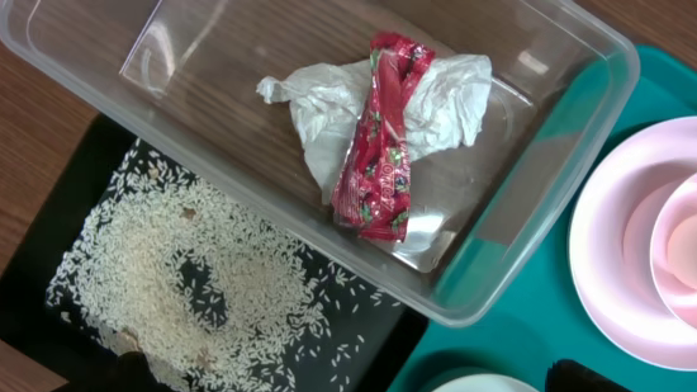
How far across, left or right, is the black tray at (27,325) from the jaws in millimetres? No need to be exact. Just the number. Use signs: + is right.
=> -249
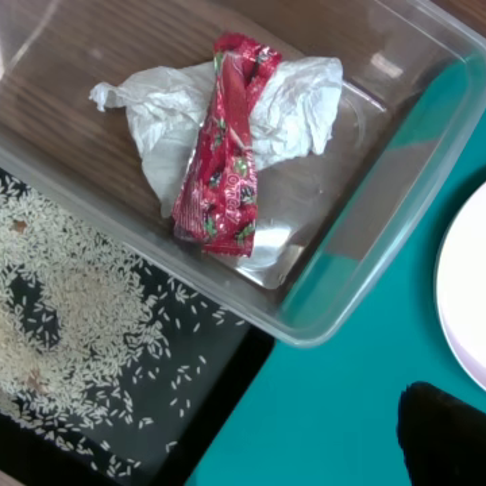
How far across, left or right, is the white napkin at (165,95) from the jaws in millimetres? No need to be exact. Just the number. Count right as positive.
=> -16
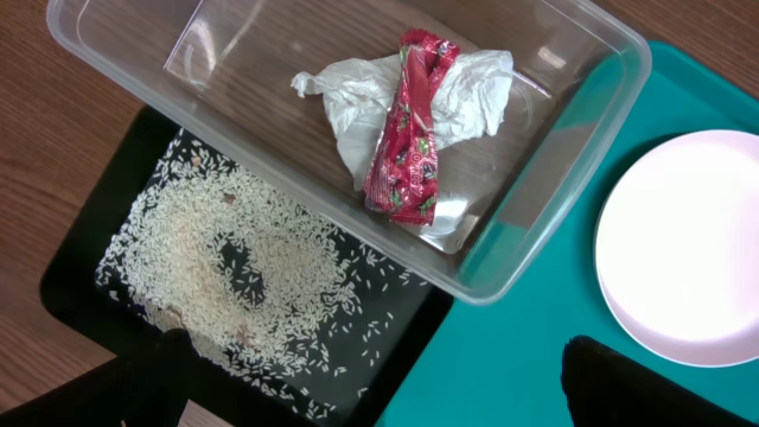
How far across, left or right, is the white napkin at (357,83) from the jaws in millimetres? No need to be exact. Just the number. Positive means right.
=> -16
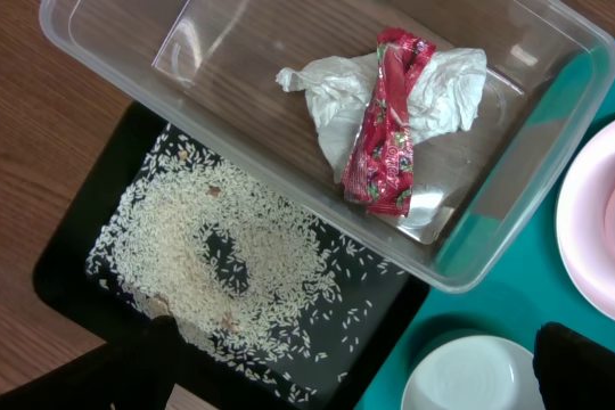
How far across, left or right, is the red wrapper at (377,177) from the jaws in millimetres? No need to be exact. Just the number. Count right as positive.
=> +13
